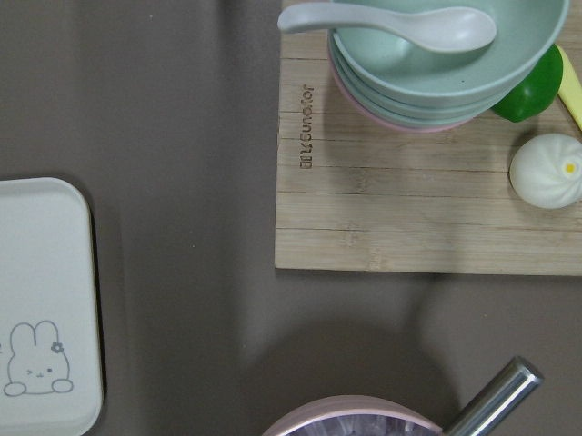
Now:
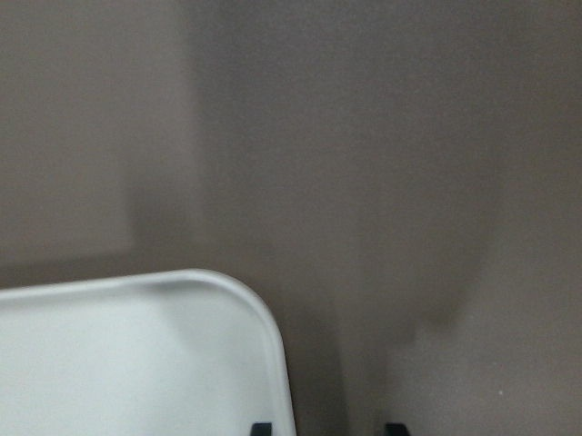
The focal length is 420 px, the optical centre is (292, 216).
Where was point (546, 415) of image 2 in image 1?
[213, 257]
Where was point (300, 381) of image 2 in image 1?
[100, 239]
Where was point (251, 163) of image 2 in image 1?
[85, 135]
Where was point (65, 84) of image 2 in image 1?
[5, 97]
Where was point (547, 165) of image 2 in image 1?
[210, 143]
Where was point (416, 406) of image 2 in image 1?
[154, 252]
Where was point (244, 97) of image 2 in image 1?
[84, 107]
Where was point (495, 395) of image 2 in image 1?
[190, 246]
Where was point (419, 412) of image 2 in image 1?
[156, 255]
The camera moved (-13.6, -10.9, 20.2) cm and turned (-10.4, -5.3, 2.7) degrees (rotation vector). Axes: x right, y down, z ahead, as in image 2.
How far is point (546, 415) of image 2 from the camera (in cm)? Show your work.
Match in image 1: (213, 257)
Lens distortion: small
Corrected for the turn = (213, 257) rotated by (10.4, 5.3, -2.7) degrees = (253, 183)
Disparity in x = 253 - 546 = -293 px
Pixels from centre = 253 - 292 = -39 px
Depth = (focal length × move right - pixels from centre × move ahead) / disparity = (420 × (-13.6) - (-39) × 20.2) / (-293) = (-5712 - (-787.8)) / (-293) = -4924.2 / (-293) = 16.8 cm
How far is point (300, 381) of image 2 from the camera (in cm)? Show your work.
Match in image 1: (100, 239)
Lens distortion: small
Corrected for the turn = (100, 239) rotated by (10.4, 5.3, -2.7) degrees = (144, 171)
Disparity in y = 171 - 381 = -210 px
Pixels from centre = 171 - 216 = -45 px
Depth = (focal length × move down - pixels from centre × move ahead) / disparity = (420 × (-10.9) - (-45) × 20.2) / (-210) = (-4578 - (-909)) / (-210) = -3669 / (-210) = 17.5 cm
